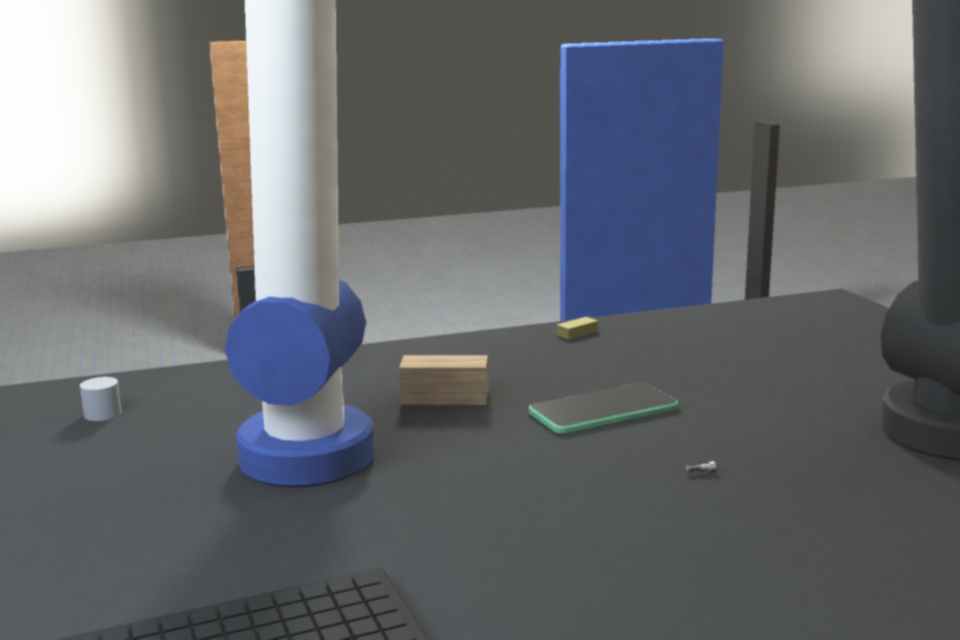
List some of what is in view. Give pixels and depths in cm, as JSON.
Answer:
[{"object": "phone", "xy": [602, 408], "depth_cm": 108.4}]

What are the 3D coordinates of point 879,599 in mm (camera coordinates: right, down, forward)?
(281, 197, 755)

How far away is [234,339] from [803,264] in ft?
13.29

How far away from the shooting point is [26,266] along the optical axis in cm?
486.7

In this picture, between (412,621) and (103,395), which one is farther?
(103,395)

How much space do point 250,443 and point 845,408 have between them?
23.36 inches

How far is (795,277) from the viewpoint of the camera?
442.8 cm

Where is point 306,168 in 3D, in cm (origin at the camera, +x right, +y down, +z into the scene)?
(-14.3, -12.5, 88.5)

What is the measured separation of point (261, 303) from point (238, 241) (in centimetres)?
263.9

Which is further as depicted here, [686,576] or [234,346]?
[234,346]

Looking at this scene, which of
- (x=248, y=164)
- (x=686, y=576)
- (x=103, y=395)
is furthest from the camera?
(x=248, y=164)

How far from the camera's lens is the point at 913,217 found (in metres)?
5.50

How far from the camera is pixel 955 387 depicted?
0.96 m

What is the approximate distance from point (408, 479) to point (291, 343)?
162 millimetres

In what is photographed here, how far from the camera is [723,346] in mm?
1287

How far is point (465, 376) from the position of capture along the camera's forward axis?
111.4 cm

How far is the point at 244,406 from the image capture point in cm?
113.1

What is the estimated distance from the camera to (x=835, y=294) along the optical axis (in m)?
1.49
